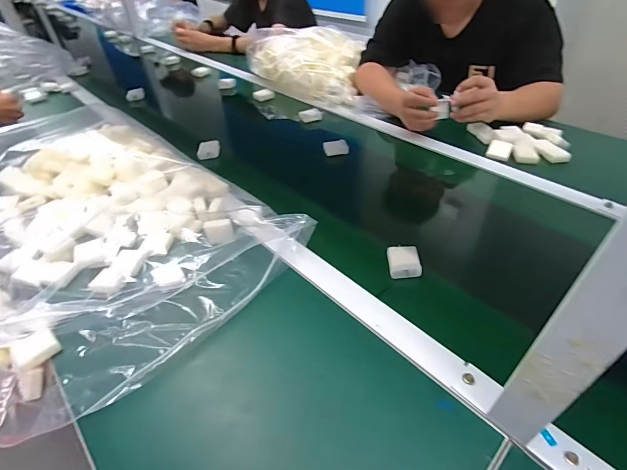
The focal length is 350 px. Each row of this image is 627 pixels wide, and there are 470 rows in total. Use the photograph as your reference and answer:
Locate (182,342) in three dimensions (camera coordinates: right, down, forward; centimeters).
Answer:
(-15.5, 12.8, 42.5)

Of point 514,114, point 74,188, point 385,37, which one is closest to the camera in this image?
point 74,188

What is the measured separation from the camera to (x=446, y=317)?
513 millimetres

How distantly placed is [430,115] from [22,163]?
0.89 metres

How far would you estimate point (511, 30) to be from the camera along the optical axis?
95.1 centimetres

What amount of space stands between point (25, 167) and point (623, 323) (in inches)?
39.66

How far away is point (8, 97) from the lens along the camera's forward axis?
1060mm

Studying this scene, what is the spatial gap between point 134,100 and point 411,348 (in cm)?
122.3

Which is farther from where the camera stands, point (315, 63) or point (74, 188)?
point (315, 63)

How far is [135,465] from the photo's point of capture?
15.91 inches

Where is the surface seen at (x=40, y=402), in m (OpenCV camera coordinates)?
(-0.325, 0.200, 0.432)

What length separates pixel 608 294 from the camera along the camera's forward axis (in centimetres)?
21.0

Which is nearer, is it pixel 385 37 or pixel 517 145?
pixel 517 145

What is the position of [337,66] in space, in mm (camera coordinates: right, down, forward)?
(73, -517, 1083)

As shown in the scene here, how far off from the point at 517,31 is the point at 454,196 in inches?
39.09

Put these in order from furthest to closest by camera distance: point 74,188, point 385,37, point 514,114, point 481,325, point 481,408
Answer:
point 385,37 > point 514,114 > point 74,188 > point 481,325 > point 481,408

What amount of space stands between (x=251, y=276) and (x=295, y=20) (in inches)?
65.15

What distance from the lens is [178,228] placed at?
58.4 cm

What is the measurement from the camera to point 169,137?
178.6cm

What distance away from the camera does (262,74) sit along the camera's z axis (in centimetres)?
116.8

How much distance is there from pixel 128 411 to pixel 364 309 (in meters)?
0.30

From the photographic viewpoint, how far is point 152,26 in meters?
2.00

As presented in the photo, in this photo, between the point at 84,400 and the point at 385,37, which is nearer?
the point at 84,400
